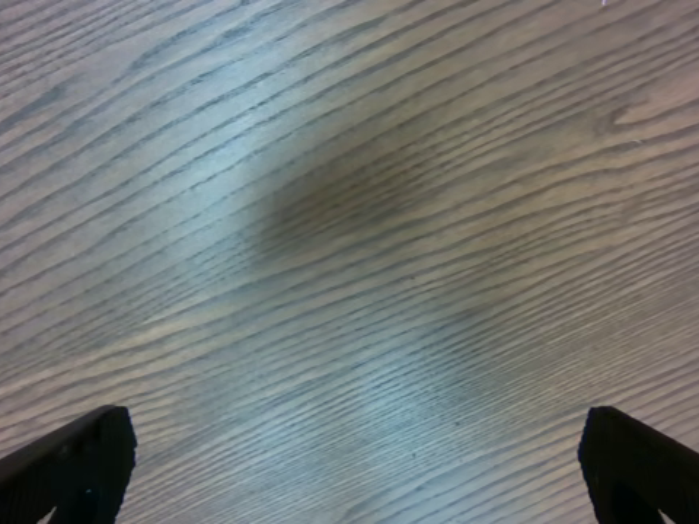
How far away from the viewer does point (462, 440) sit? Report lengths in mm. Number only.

291

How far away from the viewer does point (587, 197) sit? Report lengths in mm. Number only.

252

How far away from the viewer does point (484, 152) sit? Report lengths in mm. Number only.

240

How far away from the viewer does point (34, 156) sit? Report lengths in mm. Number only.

221

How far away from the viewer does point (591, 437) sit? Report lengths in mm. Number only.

91

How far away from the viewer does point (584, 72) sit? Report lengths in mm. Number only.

233

